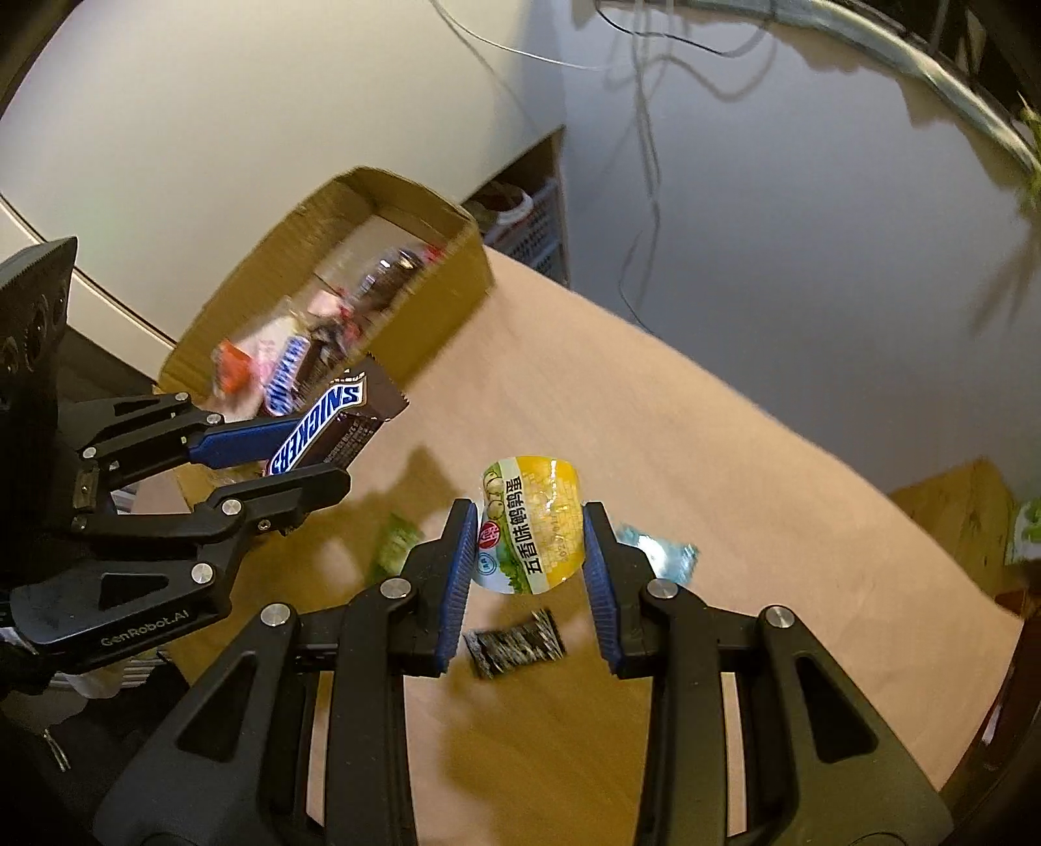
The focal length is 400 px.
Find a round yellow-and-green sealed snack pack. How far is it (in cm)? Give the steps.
Pixel: (531, 523)
Edge pixels: (527, 594), (538, 456)
Apparent span = √((538 − 527)² + (594 − 456)²) = 138 px
Actual span ≈ 4.0 cm
Distance from the camera = focal length × actual span / apparent span = 400 × 4.0 / 138 = 11.6 cm
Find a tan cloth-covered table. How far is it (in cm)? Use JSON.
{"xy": [716, 467], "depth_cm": 20.8}
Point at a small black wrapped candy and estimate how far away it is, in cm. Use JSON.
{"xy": [514, 642], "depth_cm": 19.1}
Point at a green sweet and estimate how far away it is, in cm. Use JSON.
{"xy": [397, 543], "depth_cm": 21.9}
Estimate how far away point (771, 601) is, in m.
0.17
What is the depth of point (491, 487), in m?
0.12
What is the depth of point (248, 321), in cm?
28.4
